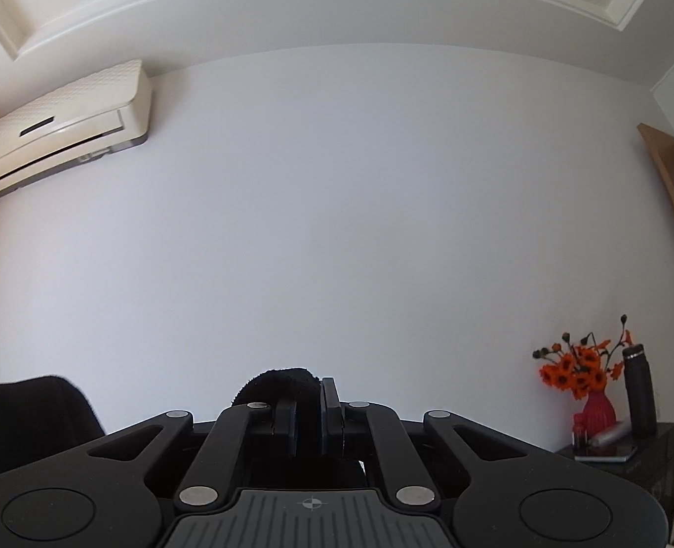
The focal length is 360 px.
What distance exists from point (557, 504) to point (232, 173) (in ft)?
3.737

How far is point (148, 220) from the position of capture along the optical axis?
1007mm

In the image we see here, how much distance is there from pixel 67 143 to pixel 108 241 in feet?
1.434

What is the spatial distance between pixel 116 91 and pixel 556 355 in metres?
1.629

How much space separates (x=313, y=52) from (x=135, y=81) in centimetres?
67.5

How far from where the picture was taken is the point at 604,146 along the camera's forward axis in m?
1.249

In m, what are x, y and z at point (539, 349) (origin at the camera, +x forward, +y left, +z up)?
(0.961, -0.603, -0.210)

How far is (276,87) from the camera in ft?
3.907

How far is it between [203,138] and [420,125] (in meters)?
0.722

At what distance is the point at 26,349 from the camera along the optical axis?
0.830m

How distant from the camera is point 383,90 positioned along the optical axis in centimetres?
121.2

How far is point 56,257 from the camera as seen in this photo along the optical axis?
0.936 m

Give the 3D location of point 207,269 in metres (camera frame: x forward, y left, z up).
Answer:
(0.975, 0.353, 0.016)

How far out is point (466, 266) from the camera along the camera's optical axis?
1018 millimetres

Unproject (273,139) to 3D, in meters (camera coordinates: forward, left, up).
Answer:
(1.118, 0.194, 0.432)

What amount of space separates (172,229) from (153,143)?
354 mm

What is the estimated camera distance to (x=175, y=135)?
1106 millimetres

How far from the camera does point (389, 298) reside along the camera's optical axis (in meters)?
0.979

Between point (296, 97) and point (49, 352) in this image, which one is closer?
point (49, 352)

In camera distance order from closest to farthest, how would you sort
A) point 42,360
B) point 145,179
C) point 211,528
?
point 211,528 < point 42,360 < point 145,179

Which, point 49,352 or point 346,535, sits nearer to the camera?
point 346,535

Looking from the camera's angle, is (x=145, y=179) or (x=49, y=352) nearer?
(x=49, y=352)

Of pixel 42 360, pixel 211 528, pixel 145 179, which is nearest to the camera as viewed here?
pixel 211 528
